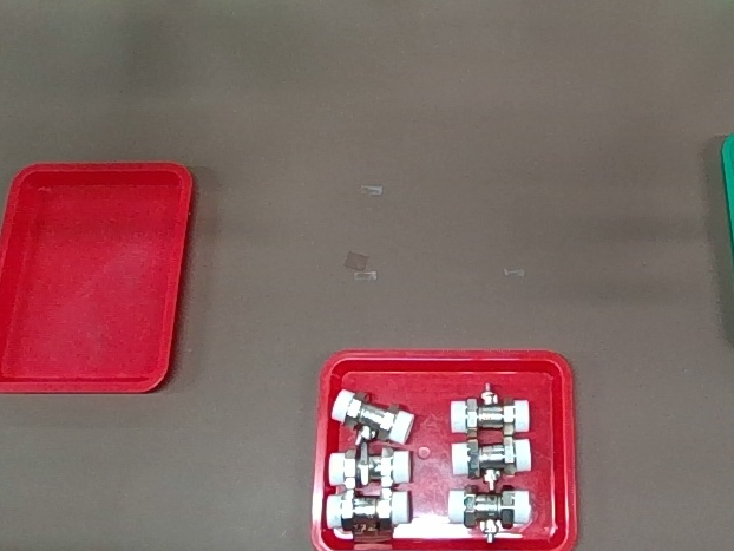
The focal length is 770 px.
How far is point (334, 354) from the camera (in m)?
1.039
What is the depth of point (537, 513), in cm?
100.0
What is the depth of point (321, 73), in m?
1.212
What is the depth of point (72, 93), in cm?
120.5
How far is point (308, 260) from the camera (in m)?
1.112
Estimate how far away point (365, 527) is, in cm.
96.7
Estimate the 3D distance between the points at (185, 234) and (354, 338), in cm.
29.2
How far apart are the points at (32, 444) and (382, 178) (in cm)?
59.7
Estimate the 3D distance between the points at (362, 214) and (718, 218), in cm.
52.3
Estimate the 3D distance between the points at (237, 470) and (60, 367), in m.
0.290
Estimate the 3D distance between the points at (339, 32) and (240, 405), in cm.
60.0
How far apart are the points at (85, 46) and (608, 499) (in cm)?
105.2
